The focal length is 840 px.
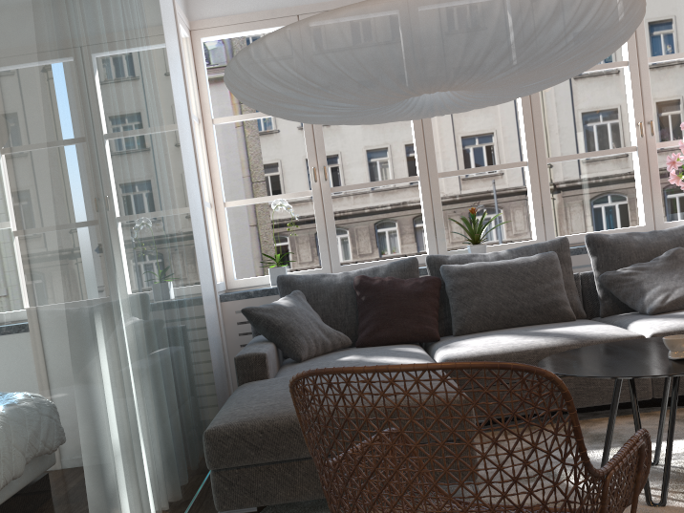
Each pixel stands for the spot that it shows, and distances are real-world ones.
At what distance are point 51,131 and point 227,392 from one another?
2788 millimetres

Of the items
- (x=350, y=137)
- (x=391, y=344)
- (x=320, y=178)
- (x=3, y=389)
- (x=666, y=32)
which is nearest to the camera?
(x=3, y=389)

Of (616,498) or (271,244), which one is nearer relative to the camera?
(616,498)

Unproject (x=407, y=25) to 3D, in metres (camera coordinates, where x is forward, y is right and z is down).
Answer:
(2.43, 0.18, -0.64)

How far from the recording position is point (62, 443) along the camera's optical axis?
2.07 meters

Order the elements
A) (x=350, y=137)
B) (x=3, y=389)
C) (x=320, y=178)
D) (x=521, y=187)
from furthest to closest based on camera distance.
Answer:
(x=350, y=137)
(x=521, y=187)
(x=320, y=178)
(x=3, y=389)

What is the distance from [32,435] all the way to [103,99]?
4.86 ft

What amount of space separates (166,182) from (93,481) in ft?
6.43

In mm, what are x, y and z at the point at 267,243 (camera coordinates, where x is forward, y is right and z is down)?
(62223, -5449, -961)

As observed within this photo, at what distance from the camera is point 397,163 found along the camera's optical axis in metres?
60.4

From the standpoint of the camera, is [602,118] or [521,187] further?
[521,187]

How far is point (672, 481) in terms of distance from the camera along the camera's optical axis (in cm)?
294

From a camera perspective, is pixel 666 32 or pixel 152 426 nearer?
pixel 152 426

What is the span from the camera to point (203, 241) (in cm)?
479

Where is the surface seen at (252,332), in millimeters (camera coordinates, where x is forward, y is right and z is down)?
(4897, -522, 446)

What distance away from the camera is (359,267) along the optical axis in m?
5.44

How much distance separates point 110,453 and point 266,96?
1.29 meters

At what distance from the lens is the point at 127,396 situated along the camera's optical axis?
2732 millimetres

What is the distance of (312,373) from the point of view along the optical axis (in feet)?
6.08

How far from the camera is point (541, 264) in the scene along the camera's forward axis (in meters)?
4.69

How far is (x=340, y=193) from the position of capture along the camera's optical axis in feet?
203

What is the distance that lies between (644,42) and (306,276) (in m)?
2.60

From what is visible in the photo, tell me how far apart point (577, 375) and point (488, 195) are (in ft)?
185
